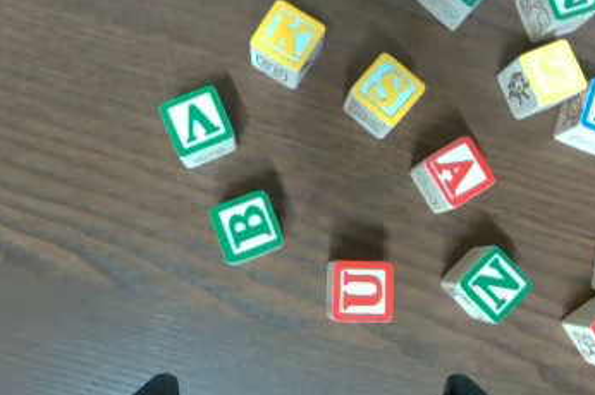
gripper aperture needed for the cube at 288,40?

~3.3 centimeters

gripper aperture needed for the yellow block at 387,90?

~3.1 centimeters

